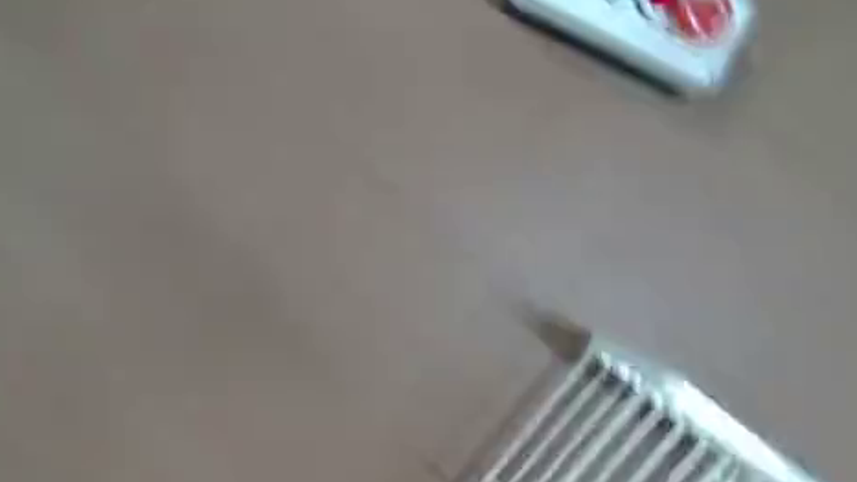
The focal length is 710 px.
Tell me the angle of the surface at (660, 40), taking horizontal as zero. 23°
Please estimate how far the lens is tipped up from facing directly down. 3°
